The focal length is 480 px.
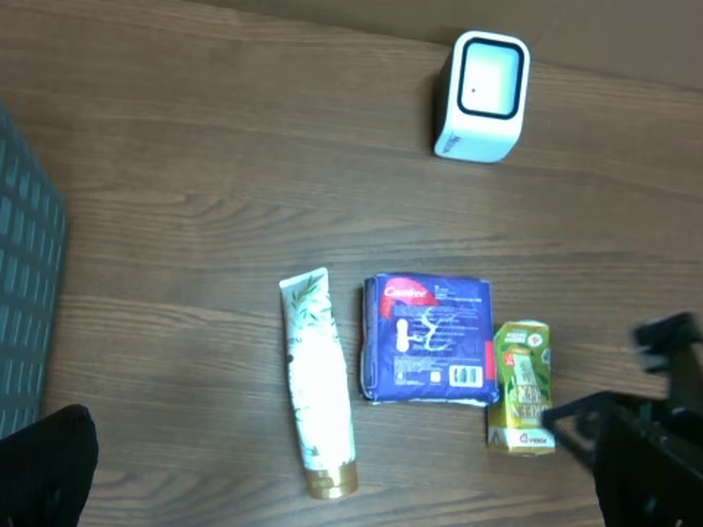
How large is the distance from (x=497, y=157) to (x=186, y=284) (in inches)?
15.18

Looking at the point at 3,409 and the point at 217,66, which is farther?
the point at 217,66

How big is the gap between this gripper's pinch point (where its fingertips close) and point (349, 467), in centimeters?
38.0

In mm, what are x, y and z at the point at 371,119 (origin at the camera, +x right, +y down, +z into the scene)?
(24, -175, 578)

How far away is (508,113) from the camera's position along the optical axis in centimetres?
53.4

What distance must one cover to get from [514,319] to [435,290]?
0.130m

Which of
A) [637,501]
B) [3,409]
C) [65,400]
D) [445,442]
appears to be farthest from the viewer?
[445,442]

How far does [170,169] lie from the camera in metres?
0.517

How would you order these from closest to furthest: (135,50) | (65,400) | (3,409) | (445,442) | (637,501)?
(637,501), (3,409), (65,400), (445,442), (135,50)

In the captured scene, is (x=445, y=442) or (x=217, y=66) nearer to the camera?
(x=445, y=442)

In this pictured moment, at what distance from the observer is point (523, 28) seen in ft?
1.932

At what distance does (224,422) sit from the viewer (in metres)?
0.464

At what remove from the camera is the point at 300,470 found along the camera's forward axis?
46.6 cm

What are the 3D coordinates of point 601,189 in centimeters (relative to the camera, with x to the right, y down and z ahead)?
(31.9, -9.5, 61.4)

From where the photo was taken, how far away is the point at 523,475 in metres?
0.504

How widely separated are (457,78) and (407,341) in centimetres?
29.2

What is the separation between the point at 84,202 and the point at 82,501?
47.4 centimetres

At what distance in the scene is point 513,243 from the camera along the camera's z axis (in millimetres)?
572

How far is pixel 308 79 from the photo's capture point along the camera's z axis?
576mm

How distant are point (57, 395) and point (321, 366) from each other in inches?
9.99

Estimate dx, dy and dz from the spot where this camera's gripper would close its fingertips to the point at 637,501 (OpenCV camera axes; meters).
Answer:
(0.049, 0.004, -0.019)

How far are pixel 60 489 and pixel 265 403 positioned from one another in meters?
0.406

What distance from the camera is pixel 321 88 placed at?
57.6cm

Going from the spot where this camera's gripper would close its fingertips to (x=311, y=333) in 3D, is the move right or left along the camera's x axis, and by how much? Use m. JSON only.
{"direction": "left", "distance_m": 0.035}

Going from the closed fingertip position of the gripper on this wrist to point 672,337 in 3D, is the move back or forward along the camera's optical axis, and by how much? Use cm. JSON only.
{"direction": "forward", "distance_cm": 27.6}

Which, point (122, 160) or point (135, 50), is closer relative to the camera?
point (122, 160)

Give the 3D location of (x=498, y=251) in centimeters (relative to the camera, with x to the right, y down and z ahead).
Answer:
(17.3, -1.5, 56.6)
